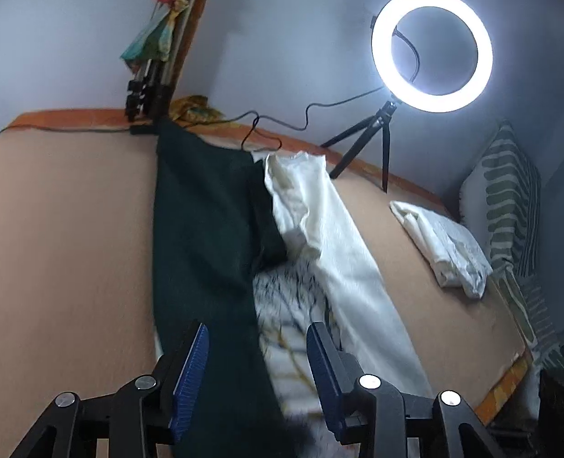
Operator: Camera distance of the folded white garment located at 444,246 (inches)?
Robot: 17.9 in.
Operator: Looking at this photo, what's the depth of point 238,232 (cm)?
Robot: 29.6 cm.
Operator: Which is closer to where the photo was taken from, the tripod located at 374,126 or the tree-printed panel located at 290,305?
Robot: The tree-printed panel.
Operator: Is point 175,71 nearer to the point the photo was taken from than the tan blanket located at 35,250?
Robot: Nope.
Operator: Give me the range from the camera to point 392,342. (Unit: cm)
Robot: 27.7 cm.
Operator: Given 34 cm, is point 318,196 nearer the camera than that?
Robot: Nope.
